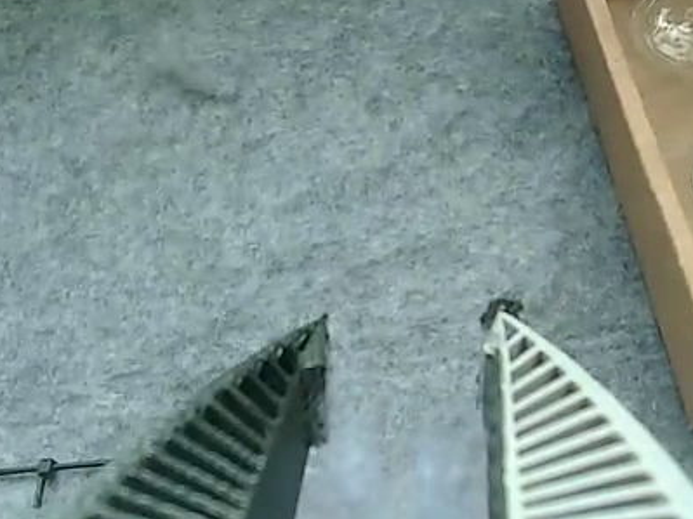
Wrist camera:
1. For the point at (148, 132) and the point at (454, 429), how much farther from the camera is the first in inches?
2.1 inches.
2. Is it the point at (188, 469) or the point at (382, 289) that's closer to the camera?
The point at (188, 469).
3. For my depth test, please say which of the point at (561, 294) and the point at (575, 452) is the farther object.
The point at (561, 294).
